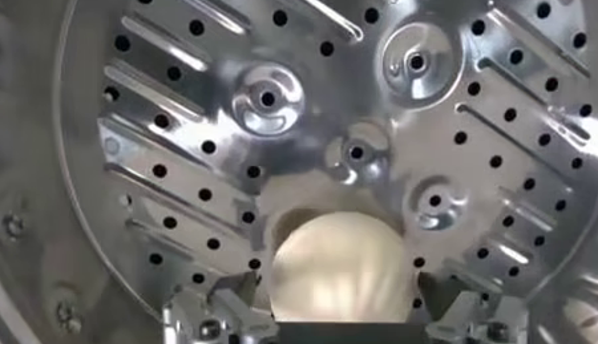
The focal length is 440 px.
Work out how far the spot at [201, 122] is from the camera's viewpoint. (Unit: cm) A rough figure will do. 21 cm from the camera.
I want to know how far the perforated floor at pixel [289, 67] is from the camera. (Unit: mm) The camera is 205 mm from the perforated floor at pixel [289, 67].
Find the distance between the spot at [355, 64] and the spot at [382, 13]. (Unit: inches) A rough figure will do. 1 in
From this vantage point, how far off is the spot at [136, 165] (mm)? It's 218 mm away.
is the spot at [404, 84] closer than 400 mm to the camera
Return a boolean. true
